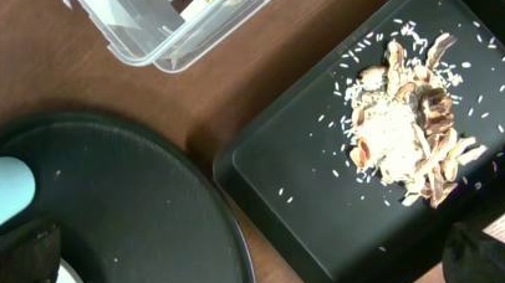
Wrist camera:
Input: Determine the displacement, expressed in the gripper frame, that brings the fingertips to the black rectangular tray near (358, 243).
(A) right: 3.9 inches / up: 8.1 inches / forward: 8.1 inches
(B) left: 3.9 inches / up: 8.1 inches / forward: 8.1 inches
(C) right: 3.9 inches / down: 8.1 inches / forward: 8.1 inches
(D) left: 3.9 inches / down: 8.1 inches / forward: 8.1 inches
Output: C
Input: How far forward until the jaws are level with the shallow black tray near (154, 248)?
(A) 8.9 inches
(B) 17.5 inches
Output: A
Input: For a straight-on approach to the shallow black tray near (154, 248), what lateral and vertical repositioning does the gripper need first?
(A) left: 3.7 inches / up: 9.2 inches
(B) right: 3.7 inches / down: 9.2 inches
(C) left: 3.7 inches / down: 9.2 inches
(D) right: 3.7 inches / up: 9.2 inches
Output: C
